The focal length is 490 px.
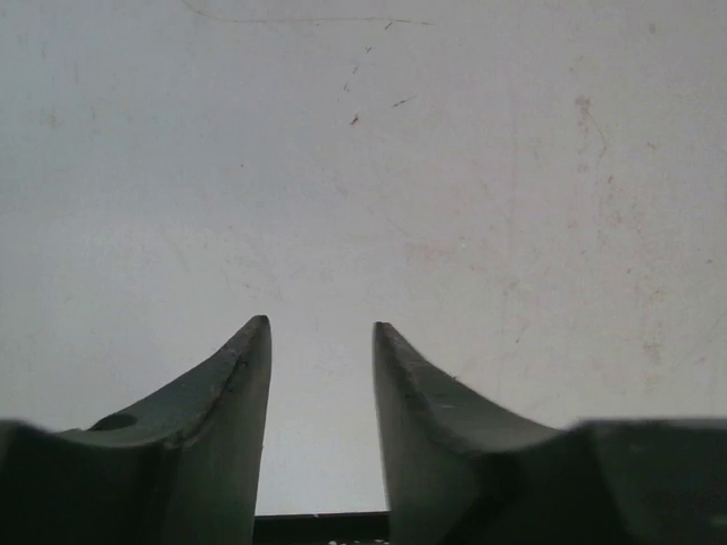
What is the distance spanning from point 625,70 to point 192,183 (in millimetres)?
290

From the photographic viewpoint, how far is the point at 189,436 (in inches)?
2.50

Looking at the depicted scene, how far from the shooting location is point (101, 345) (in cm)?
27.6

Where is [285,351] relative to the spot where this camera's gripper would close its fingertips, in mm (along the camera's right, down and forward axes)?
(-34, 31, 149)

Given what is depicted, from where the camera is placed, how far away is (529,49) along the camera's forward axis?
0.321 metres

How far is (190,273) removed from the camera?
0.284m

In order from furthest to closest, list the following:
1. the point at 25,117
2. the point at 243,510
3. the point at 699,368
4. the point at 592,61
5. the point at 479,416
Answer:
the point at 699,368 → the point at 592,61 → the point at 25,117 → the point at 243,510 → the point at 479,416

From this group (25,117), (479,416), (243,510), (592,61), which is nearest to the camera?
(479,416)

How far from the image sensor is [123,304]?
0.910 feet

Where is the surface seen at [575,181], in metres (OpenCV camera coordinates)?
(0.138, -0.060, 0.331)

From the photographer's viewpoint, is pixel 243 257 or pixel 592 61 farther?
pixel 592 61

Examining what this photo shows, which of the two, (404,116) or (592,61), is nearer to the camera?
(404,116)

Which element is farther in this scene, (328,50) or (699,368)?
(699,368)

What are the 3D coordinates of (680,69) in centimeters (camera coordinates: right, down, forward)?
(21.2, -13.6, 34.3)

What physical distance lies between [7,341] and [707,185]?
0.460 m

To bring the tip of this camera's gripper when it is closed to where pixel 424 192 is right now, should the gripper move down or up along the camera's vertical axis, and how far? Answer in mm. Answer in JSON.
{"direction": "up", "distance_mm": 68}

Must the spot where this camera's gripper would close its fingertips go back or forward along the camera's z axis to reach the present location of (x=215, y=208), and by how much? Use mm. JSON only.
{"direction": "forward", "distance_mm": 137}

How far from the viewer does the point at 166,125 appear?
0.278 meters

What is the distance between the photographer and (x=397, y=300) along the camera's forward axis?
1.020 feet

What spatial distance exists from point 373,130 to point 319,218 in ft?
0.210

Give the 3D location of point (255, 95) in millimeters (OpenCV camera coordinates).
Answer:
(-65, -106, 288)

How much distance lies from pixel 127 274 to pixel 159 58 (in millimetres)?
128

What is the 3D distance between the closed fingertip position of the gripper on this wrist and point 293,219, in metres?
0.158

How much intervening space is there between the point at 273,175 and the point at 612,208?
8.88 inches

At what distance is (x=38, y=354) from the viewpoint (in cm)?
26.9

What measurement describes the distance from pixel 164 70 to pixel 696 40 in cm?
34.9

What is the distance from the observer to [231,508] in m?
0.087
